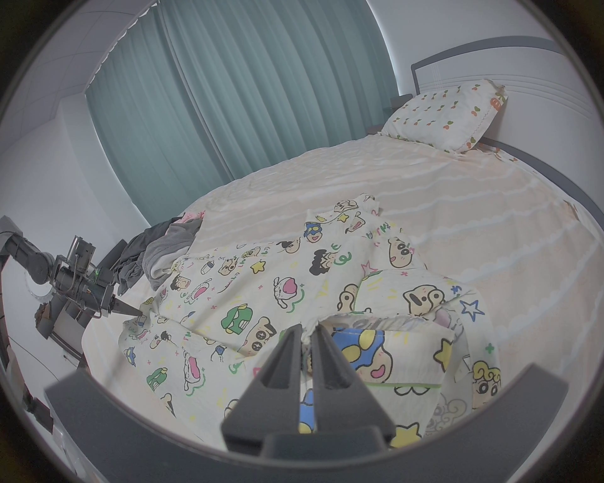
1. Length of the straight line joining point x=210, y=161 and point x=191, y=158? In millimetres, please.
238 millimeters
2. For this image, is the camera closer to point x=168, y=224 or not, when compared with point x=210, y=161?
yep
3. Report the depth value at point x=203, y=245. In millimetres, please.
449 millimeters
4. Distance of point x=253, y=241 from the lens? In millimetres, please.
350 millimeters
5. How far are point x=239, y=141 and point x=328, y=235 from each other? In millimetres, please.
1486 millimeters
